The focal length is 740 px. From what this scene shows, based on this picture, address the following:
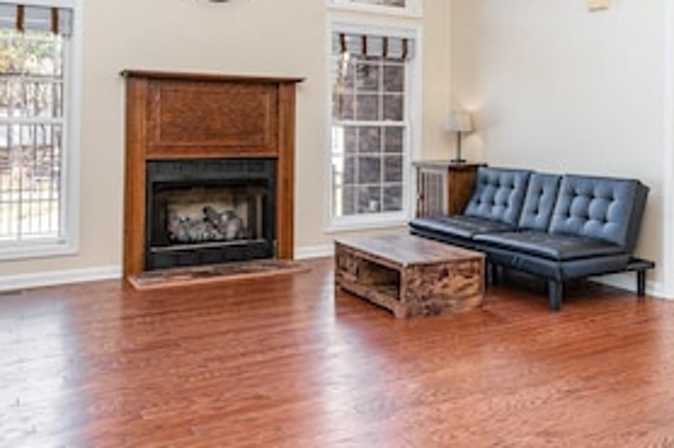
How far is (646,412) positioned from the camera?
9.96ft

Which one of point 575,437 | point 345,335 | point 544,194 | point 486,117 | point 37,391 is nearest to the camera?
point 575,437

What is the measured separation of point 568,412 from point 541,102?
339 centimetres

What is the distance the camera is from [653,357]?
3.73 metres

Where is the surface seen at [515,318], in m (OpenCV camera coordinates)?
(1.11, 0.57, 4.56)

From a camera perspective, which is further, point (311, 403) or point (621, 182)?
point (621, 182)

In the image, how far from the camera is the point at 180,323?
467cm

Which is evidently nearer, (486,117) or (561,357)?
(561,357)

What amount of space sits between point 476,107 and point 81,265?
11.5 ft

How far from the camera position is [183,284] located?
5.63 meters

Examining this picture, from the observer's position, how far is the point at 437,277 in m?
4.67

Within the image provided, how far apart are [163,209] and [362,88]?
2.03m

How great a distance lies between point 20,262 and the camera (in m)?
5.73

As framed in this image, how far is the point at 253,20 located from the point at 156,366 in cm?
331

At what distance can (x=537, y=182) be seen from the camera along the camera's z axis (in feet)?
18.4

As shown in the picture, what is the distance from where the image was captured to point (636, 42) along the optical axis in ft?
16.0

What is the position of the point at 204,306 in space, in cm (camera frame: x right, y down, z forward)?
(-80, 50, 505)

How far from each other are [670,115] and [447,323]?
2.08m

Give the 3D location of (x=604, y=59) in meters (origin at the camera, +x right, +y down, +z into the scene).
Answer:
(2.00, -1.22, 5.19)

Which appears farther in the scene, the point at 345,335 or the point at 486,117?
the point at 486,117

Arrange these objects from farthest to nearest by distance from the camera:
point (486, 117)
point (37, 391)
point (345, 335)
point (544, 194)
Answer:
point (486, 117) > point (544, 194) > point (345, 335) > point (37, 391)

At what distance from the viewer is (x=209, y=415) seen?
325 centimetres

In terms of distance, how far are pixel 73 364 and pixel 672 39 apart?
4.05m
